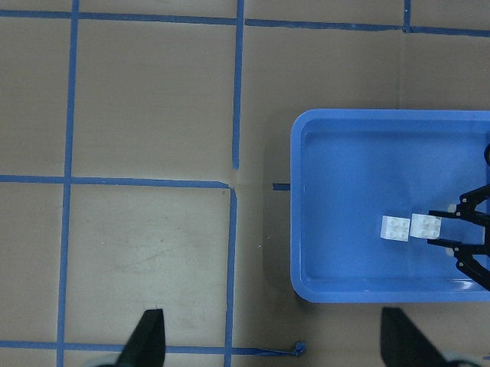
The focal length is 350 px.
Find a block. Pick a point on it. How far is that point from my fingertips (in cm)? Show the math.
Where the fingertips would meet: at (274, 311), depth ≈ 16.0 cm
Block: at (395, 227), depth ≈ 49.7 cm
Forward = object depth - fingertip depth = 49.7 - 16.0 = 33.7 cm
Right of the fingertips ≈ 19.4 cm
Down from the fingertips ≈ 0.4 cm
Total distance = √(forward² + right² + down²) = √(33.7² + 19.4² + 0.4²) = 38.9 cm
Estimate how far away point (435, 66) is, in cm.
52.9
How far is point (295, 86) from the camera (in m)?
0.528
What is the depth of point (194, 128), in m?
0.525
